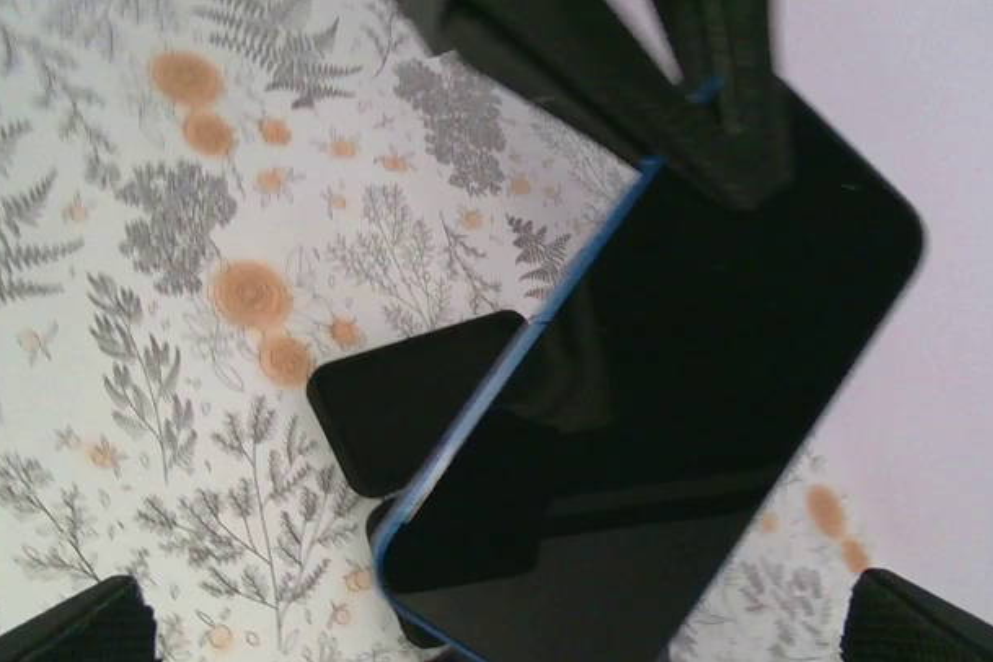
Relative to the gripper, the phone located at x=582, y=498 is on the right.
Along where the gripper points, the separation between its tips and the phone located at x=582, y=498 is 54 mm.
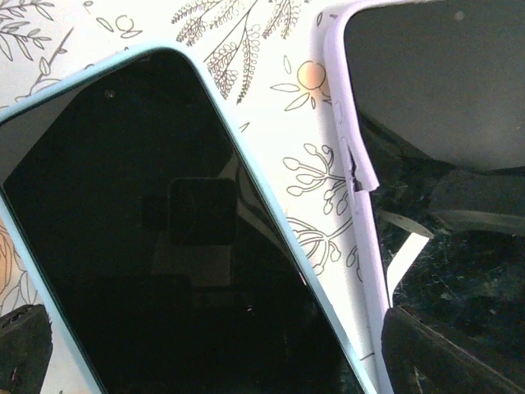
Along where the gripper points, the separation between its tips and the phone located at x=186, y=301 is 15 mm.
